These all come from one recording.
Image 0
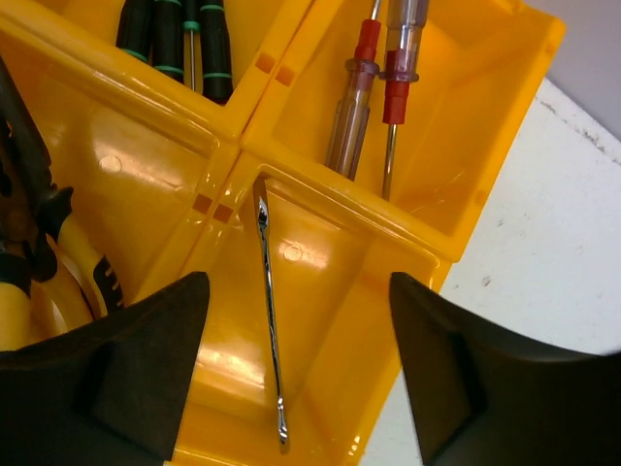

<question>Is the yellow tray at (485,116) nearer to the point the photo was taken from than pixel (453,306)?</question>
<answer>no</answer>
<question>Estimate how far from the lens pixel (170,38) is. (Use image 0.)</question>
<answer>199mm</answer>
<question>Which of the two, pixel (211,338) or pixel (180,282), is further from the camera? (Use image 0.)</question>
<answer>pixel (211,338)</answer>
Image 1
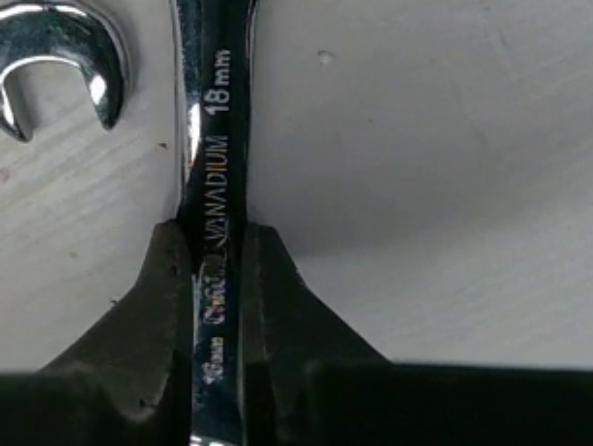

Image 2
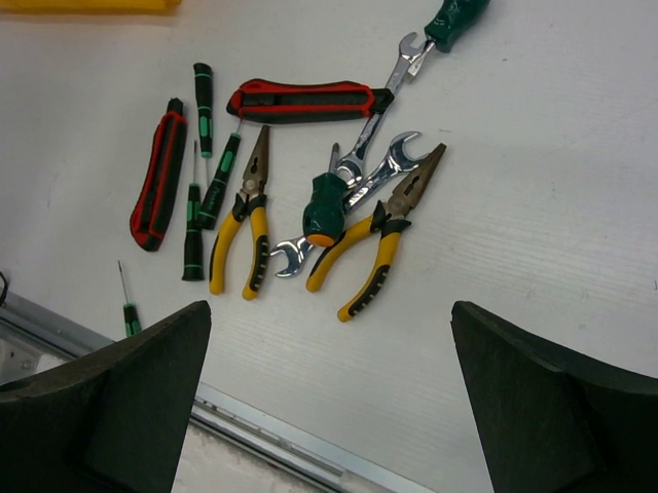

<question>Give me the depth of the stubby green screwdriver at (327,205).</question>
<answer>319mm</answer>
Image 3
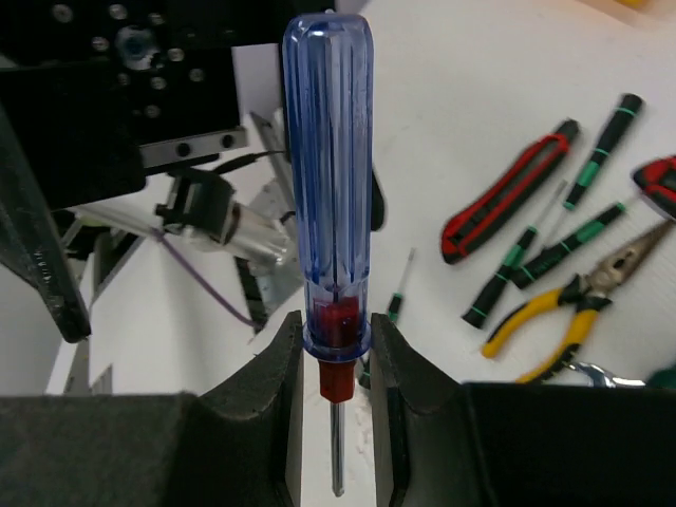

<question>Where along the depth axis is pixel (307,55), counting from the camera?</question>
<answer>94mm</answer>
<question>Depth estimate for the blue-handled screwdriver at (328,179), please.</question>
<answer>109mm</answer>
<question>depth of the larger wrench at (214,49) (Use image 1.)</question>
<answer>123mm</answer>
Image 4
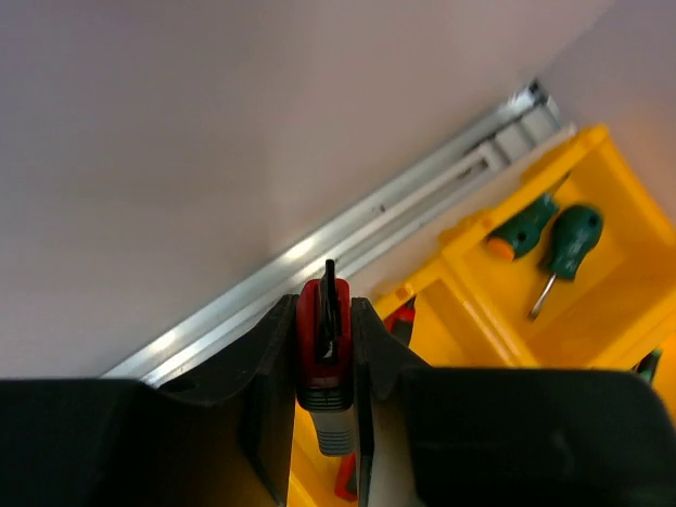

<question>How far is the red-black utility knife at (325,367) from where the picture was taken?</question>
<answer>117mm</answer>
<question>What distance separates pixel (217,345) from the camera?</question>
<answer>330mm</answer>
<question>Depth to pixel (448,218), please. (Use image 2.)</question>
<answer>318mm</answer>
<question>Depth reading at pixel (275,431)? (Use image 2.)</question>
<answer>342mm</answer>
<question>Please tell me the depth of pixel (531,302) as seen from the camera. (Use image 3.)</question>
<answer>324mm</answer>
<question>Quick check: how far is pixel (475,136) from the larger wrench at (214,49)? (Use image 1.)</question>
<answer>49mm</answer>
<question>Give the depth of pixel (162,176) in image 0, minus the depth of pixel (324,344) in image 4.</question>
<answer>104mm</answer>
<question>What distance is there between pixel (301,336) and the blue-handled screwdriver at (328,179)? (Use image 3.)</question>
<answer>44mm</answer>
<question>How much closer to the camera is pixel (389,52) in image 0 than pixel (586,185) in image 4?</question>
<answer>110mm</answer>
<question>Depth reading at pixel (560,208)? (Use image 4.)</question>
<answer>329mm</answer>
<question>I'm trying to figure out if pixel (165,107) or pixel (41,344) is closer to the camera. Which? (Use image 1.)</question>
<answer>pixel (165,107)</answer>
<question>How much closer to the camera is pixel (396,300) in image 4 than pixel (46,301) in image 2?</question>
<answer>207mm</answer>
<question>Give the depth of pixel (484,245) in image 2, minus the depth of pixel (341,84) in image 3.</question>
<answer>207mm</answer>
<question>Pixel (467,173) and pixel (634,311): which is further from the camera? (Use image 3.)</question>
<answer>pixel (467,173)</answer>
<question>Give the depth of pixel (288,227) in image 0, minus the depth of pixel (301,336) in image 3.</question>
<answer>126mm</answer>
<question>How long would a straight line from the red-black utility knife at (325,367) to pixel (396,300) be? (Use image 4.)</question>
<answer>137mm</answer>
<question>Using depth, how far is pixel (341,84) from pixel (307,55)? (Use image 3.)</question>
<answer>10mm</answer>
